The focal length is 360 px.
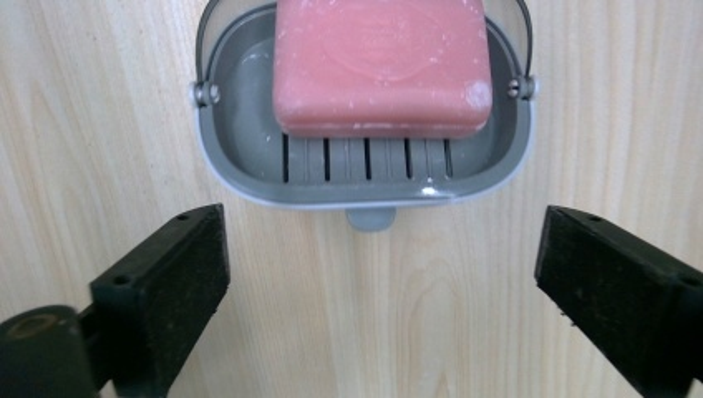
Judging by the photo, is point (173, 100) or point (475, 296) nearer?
point (173, 100)

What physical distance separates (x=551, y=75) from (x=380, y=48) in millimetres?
113

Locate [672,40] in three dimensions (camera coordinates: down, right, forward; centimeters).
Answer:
(-8.1, 16.4, 18.3)

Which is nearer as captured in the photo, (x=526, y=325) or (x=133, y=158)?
(x=133, y=158)

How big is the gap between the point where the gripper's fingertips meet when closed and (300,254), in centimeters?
10.1

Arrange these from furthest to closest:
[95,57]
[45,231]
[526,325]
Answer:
[526,325], [45,231], [95,57]

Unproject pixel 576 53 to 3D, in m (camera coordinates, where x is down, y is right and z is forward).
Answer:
(-0.074, 0.115, 0.182)

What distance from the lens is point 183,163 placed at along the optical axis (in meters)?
0.18

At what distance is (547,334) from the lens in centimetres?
22.8

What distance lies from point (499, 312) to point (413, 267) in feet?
0.21

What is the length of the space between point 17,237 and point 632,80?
0.34 m

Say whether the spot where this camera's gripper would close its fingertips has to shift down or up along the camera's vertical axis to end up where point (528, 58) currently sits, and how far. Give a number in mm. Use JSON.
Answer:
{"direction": "up", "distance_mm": 75}

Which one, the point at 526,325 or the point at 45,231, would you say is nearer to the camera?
the point at 45,231

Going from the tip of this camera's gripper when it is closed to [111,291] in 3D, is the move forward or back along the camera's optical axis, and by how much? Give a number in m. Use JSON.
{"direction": "back", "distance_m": 0.054}

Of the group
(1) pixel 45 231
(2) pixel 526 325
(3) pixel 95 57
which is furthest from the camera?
(2) pixel 526 325

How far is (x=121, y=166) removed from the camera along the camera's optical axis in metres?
0.18

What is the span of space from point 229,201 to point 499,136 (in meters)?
0.14

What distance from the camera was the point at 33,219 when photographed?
18.8cm

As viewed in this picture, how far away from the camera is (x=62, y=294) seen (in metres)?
0.20

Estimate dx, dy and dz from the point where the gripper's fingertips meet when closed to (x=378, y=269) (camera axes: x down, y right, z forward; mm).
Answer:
(34, 7, 96)

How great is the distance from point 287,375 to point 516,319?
0.15m

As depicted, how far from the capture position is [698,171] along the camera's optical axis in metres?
0.20

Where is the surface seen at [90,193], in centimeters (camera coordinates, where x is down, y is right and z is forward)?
(-0.3, -13.6, 18.6)

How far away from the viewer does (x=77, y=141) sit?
0.18 m

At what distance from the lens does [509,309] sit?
0.22 metres

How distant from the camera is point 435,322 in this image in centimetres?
22.0

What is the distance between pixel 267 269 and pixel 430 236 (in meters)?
0.09
